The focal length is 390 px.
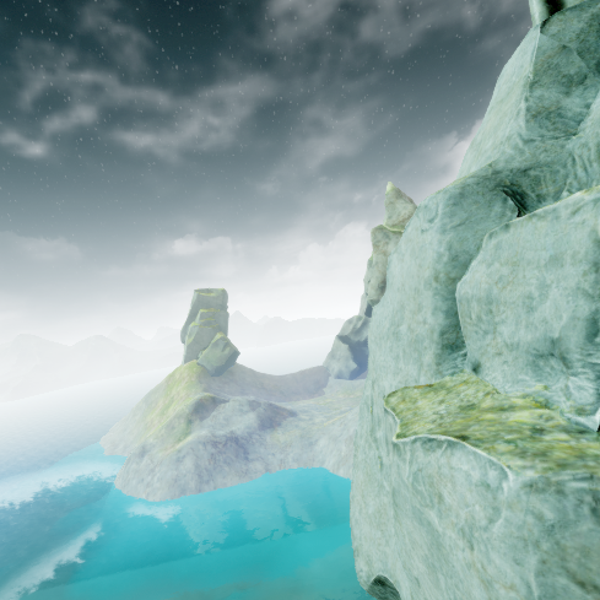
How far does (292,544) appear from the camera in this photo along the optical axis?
31936mm

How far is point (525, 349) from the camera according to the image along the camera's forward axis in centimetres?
120

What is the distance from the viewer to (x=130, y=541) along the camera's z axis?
115 feet

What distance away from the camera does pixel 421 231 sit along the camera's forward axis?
2007 mm

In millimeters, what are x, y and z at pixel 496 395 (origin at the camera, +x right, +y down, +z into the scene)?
(588, 295, 1208)

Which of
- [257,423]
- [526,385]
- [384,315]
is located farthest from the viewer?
[257,423]

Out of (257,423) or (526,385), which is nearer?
(526,385)

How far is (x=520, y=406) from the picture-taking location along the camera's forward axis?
109 centimetres

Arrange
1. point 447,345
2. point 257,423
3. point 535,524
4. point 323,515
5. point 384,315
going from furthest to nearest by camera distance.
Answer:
point 257,423 > point 323,515 > point 384,315 > point 447,345 > point 535,524

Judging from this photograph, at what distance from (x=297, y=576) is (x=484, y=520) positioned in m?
35.8

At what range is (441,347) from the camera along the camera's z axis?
1.76 m

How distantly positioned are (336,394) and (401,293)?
67.6 meters

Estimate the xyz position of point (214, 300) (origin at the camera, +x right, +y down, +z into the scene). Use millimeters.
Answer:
(-17076, 330, 76249)

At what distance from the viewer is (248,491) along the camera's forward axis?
1554 inches

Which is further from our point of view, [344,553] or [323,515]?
[323,515]

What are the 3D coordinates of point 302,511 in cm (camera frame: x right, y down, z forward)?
(16, 2092, 3721)

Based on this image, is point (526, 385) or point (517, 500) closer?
point (517, 500)

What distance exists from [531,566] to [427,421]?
1.83 ft

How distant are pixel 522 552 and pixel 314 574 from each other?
35017mm

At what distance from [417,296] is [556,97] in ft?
3.26

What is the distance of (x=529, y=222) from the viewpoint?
1193mm

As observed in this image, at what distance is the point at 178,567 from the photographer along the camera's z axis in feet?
107

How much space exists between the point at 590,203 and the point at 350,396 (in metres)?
65.4
